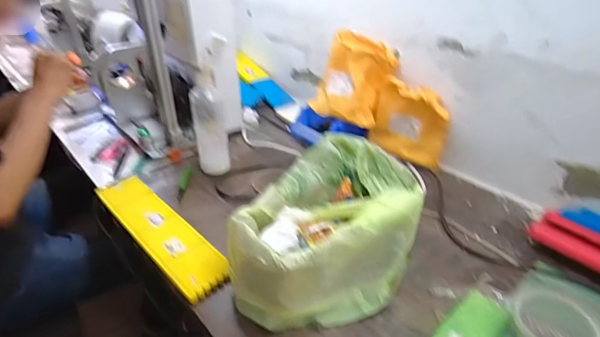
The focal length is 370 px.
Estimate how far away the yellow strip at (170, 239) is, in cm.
64.6
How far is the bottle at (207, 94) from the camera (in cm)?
76.3
